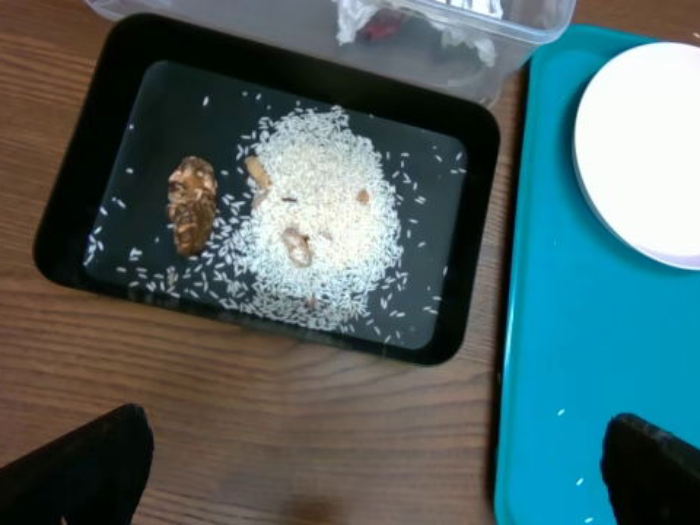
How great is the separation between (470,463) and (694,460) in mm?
285

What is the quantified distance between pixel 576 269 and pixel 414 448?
18.1cm

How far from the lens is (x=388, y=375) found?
0.334 m

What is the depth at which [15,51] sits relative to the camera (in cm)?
35.0

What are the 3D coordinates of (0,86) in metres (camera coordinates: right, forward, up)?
(-0.244, 0.346, 0.123)

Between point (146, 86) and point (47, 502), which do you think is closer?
point (47, 502)

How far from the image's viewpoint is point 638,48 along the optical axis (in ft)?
1.184

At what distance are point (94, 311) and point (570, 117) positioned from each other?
0.385m

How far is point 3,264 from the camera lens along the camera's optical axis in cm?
32.7

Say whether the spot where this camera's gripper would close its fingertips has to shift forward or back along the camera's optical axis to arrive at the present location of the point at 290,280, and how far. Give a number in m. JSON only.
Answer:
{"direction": "forward", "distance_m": 0.240}

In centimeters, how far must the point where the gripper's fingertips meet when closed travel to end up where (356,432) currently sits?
24.6

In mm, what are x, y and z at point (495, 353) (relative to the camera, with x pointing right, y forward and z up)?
(107, 342, -67)

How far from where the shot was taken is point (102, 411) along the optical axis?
12.49 inches

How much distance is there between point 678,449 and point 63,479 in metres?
0.095

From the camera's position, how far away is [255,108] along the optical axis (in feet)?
1.158

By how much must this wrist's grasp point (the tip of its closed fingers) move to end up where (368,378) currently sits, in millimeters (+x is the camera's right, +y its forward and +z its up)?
(8, 238, -48)

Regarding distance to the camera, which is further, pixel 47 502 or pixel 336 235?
pixel 336 235

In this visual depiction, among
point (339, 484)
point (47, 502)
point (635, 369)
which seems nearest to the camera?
point (47, 502)

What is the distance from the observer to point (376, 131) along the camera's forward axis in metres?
0.358

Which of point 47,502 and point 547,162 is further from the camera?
point 547,162

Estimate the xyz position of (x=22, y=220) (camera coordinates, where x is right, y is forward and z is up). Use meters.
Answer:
(-0.221, 0.332, 0.028)

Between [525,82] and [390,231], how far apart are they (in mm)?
172

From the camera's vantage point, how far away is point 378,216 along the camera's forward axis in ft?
1.135

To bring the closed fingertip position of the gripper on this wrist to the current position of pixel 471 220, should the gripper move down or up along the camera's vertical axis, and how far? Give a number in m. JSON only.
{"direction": "up", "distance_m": 0.064}

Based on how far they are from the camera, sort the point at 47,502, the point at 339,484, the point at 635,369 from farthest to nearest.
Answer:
the point at 635,369
the point at 339,484
the point at 47,502

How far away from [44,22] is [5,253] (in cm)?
17.0

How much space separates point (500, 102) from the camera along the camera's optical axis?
14.70 inches
